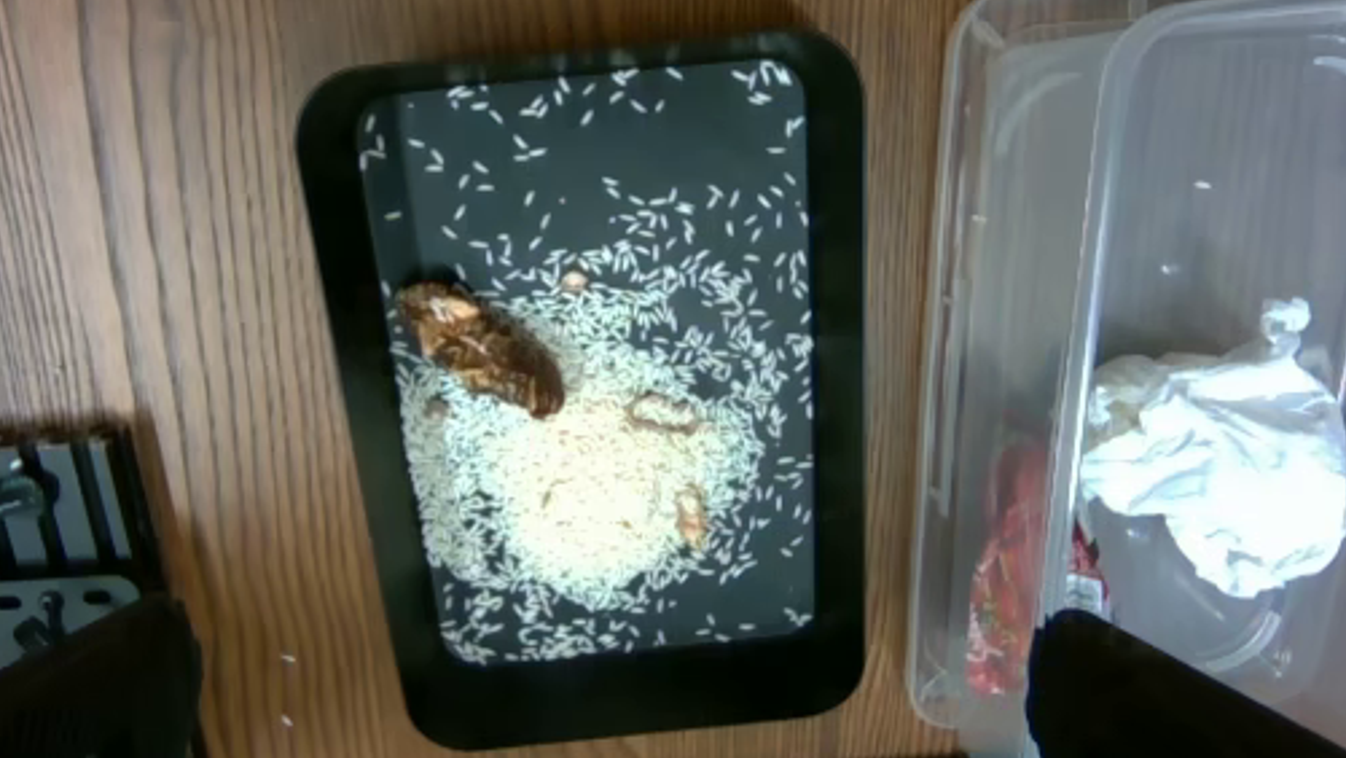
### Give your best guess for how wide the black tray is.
0.209 metres

